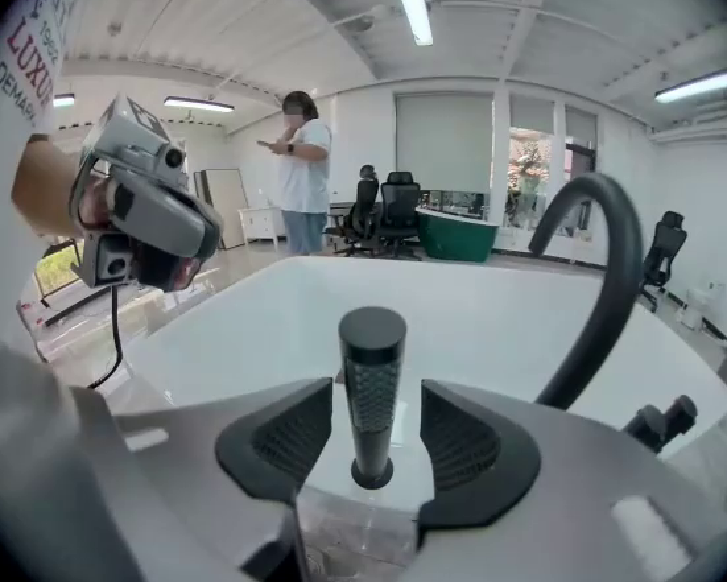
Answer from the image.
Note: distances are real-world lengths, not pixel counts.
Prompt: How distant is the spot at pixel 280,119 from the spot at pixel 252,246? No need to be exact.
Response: ~2.7 m

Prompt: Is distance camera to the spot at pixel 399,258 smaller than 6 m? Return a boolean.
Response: true

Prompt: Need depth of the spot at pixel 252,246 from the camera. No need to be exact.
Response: ~4.0 m

